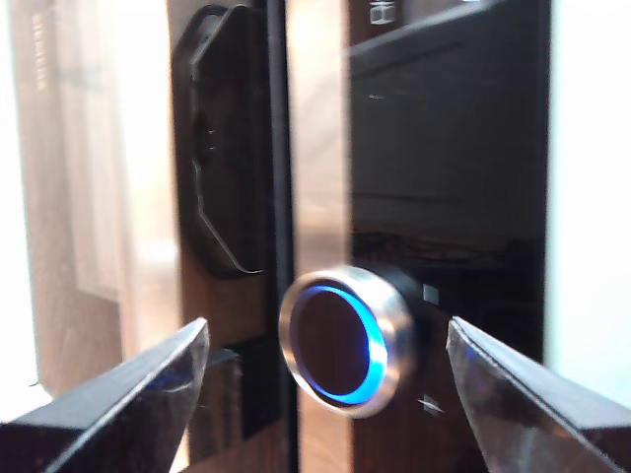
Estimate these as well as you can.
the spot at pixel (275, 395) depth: 202 millimetres.
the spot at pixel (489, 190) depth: 132 millimetres.
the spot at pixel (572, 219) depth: 117 millimetres.
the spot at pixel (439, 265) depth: 145 millimetres.
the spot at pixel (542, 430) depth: 86 millimetres.
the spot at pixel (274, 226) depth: 191 millimetres.
